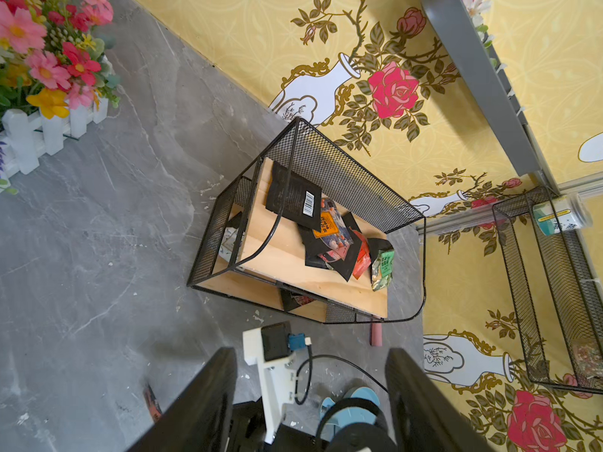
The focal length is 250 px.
Operator: Which one is deeper in the image, the point at (179,426) or the shelf at (284,254)?
Robot: From the camera's viewpoint, the farther of the shelf at (284,254) and the point at (179,426) is the shelf at (284,254).
Operator: Is the white fence at (26,133) at less than 600 mm from the camera?
Robot: yes
Operator: depth from camera for the point at (50,291)
Roughly is fine.
Robot: The range from the camera to the point at (50,291) is 311 mm.
Operator: I want to know how far the point at (440,192) is from the camera. Roughly is fine.
Robot: The camera is separated from the point at (440,192) by 828 mm.
